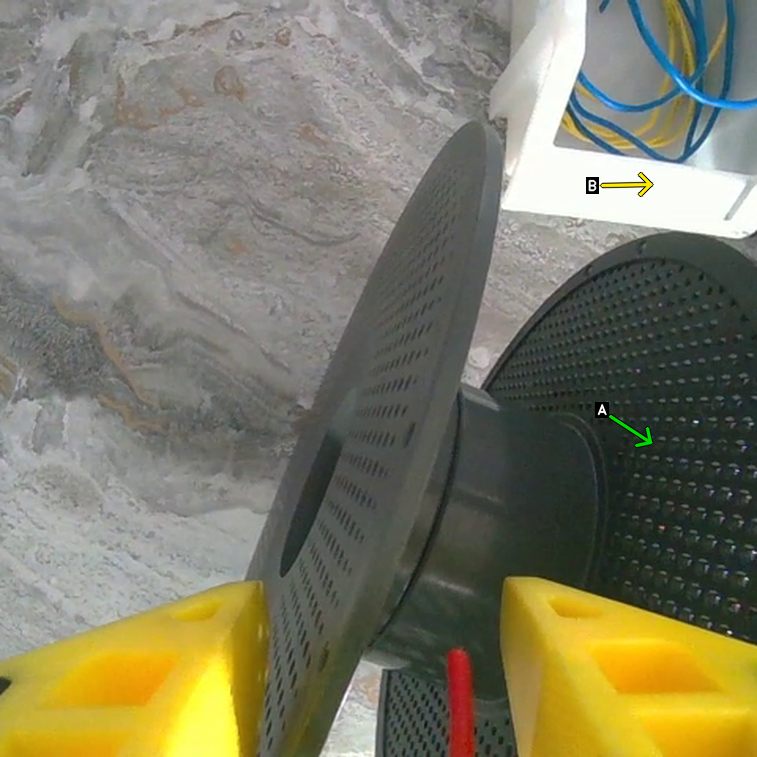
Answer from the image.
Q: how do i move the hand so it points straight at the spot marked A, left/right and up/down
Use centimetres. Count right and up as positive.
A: [6, 0]
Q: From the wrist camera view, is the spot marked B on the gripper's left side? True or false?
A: false
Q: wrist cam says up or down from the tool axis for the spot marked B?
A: up
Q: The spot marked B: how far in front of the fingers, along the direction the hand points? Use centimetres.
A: 21
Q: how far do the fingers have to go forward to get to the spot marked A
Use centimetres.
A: 5
